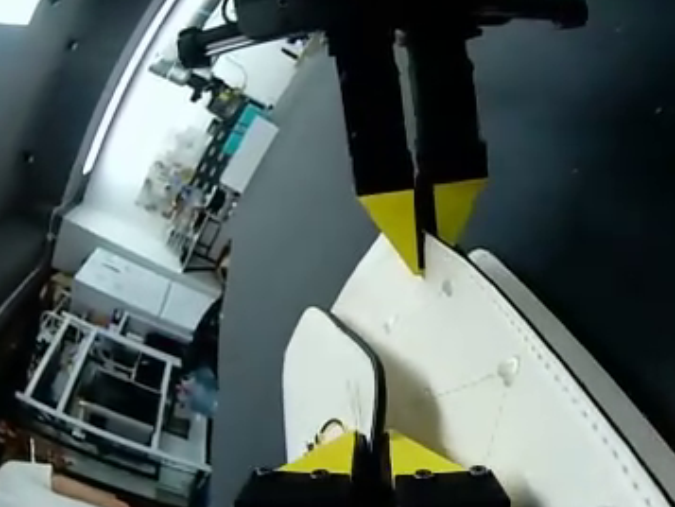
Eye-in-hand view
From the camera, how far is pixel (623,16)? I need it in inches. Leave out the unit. 6.8
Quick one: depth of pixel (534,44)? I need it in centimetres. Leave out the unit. 24.9
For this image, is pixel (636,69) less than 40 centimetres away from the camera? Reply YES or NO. YES
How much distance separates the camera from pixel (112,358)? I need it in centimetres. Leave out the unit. 372.2
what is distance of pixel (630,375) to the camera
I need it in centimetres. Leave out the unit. 11.0
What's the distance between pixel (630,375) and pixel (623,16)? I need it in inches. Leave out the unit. 8.7
